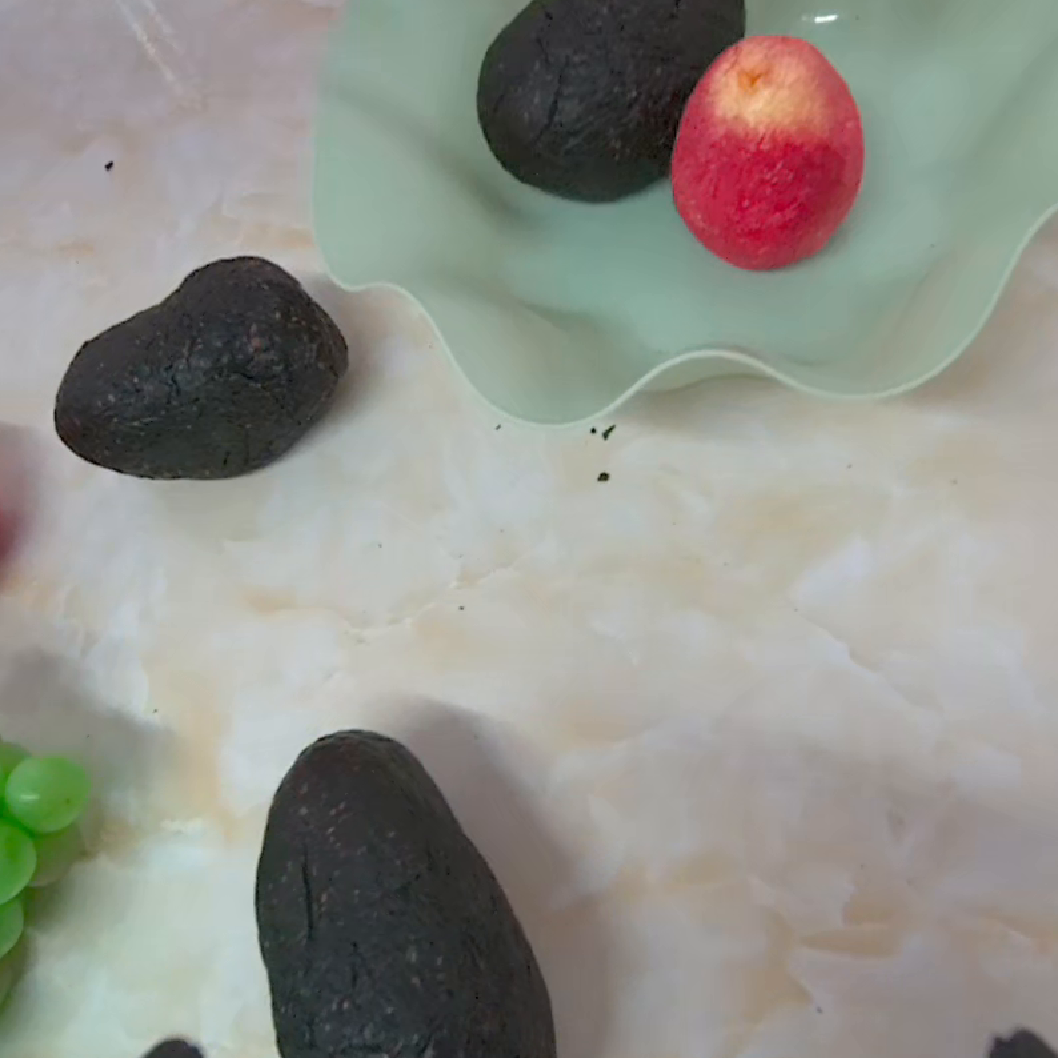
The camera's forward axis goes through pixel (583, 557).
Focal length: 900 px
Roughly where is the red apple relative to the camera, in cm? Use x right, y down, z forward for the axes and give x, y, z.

(4.6, -10.1, 23.0)

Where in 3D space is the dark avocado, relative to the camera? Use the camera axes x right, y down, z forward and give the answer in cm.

(0.5, -13.2, 25.1)

